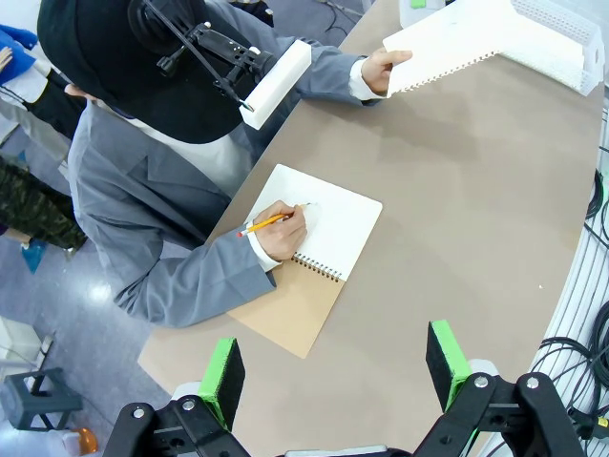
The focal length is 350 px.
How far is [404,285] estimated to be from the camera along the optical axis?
1.705 ft

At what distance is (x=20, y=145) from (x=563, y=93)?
387.3 centimetres

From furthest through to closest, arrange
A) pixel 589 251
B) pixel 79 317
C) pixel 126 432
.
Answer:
pixel 79 317 → pixel 589 251 → pixel 126 432

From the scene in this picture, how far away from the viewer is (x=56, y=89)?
1266 mm

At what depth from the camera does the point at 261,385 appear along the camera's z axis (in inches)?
20.68

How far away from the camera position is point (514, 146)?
53.6cm

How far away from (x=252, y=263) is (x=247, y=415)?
26.0 cm

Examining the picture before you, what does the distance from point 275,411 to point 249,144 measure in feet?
1.642

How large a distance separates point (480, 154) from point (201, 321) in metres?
0.572

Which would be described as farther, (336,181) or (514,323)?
(336,181)

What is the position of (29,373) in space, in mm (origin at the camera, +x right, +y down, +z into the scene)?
(-1602, 835, 1410)

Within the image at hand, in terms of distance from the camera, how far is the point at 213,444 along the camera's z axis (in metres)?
0.077

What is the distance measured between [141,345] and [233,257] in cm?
136.5

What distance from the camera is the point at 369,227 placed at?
55.7 centimetres

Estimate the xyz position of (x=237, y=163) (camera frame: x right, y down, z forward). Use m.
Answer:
(-0.135, -0.130, 0.675)

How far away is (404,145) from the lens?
1.922 ft

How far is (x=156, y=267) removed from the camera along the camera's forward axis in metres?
0.559

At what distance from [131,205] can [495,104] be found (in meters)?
0.687

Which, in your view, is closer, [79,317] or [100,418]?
[100,418]

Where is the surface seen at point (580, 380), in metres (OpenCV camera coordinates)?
(0.576, 0.313, 0.498)

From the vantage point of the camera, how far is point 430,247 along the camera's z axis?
527 millimetres

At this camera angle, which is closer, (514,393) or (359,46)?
(514,393)

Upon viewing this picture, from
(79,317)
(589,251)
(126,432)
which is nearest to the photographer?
(126,432)
